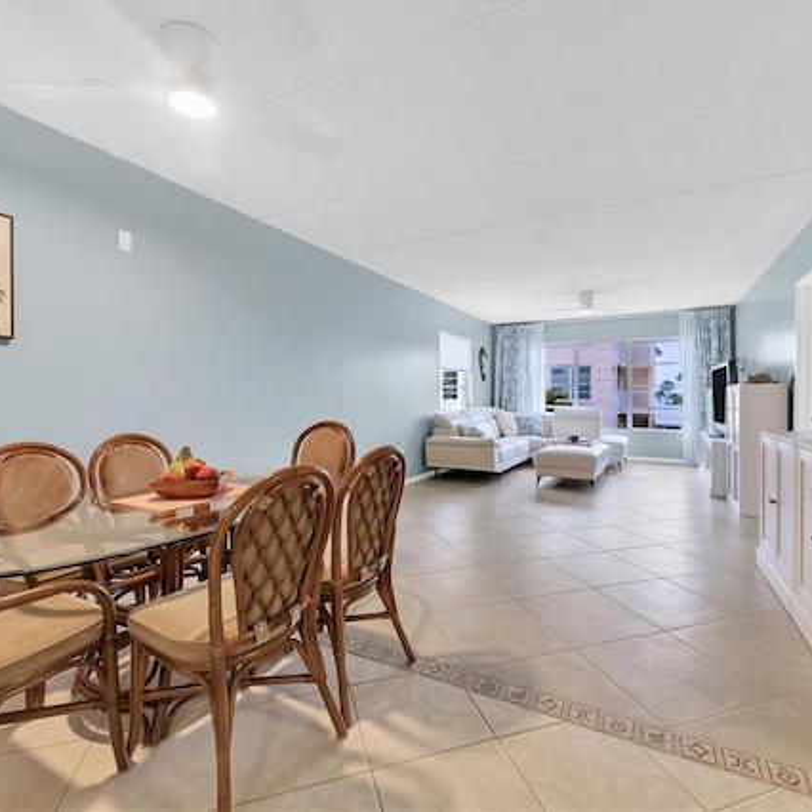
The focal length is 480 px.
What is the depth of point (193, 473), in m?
1.949
